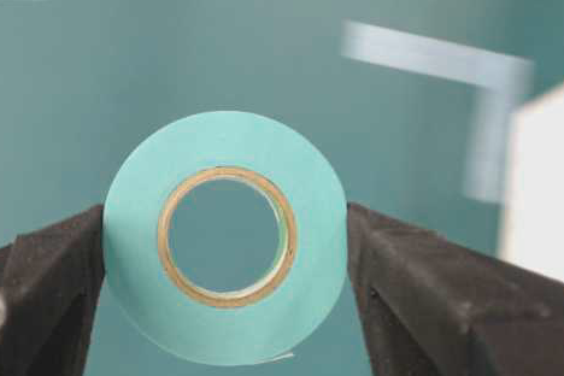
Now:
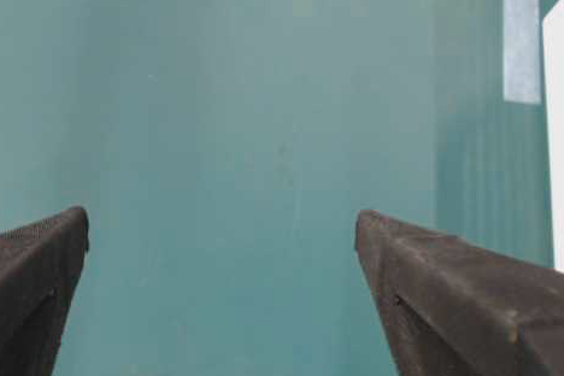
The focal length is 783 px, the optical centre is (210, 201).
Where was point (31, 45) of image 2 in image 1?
[11, 150]
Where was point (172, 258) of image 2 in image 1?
[147, 367]
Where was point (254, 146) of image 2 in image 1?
[228, 253]
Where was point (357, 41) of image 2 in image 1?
[333, 140]
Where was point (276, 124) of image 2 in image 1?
[250, 230]
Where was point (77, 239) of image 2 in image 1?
on the gripper
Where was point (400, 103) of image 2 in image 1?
[371, 205]
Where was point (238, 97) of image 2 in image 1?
[214, 201]
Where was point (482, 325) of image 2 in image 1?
on the gripper
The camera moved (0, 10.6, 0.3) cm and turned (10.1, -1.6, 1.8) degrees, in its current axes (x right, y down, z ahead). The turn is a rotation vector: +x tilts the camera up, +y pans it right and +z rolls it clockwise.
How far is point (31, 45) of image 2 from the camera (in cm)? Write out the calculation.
Match in image 1: (11, 150)
Lens distortion: small
Corrected for the turn = (11, 150) rotated by (-10.1, 1.6, -1.8) degrees = (34, 294)
Disparity in y = 294 − 45 = 249 px
Pixels from centre = 294 − 201 = 93 px
Depth = (focal length × move down − pixels from centre × move ahead) / disparity = (783 × 10.6 − 93 × 0.3) / 249 = (8299.8 − 27.9) / 249 = 8271.9 / 249 = 33.2 cm
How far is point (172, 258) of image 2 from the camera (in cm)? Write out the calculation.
Match in image 1: (147, 367)
Lens distortion: small
Corrected for the turn = (147, 367) rotated by (-10.1, 1.6, -1.8) degrees = (174, 520)
Disparity in y = 520 − 258 = 262 px
Pixels from centre = 520 − 201 = 319 px
Depth = (focal length × move down − pixels from centre × move ahead) / disparity = (783 × 10.6 − 319 × 0.3) / 262 = (8299.8 − 95.7) / 262 = 8204.1 / 262 = 31.3 cm
